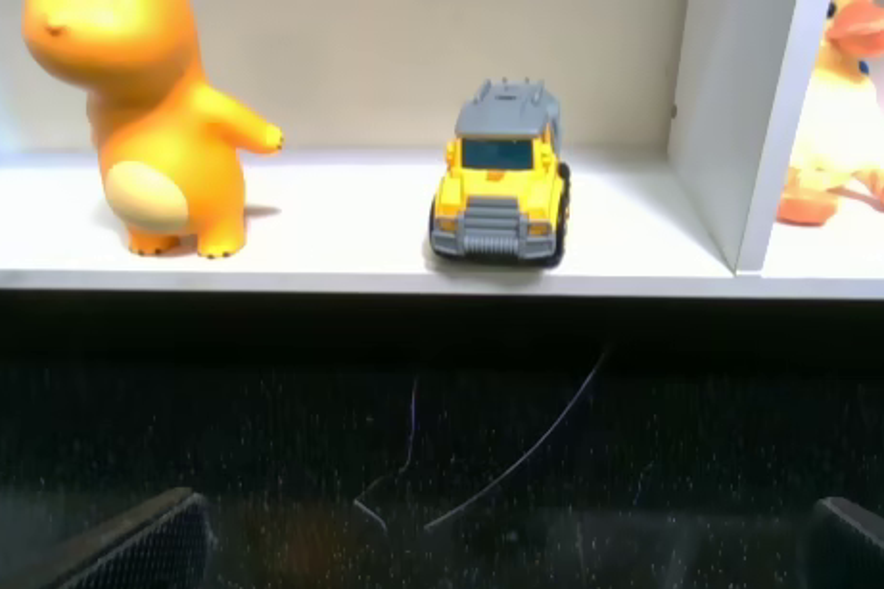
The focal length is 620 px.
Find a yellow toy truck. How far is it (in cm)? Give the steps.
Position in the image: (501, 210)
Endpoints: (495, 259), (509, 84)
Span in pixels = sqrt((509 - 495)**2 + (259 - 84)**2) = 176 px
Real span ~ 7.8 cm
Distance from the camera = focal length * real span / span in pixels = 620 * 7.8 / 176 = 27.5 cm
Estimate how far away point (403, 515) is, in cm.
29.6
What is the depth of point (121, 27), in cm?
25.1
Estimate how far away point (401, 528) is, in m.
0.29
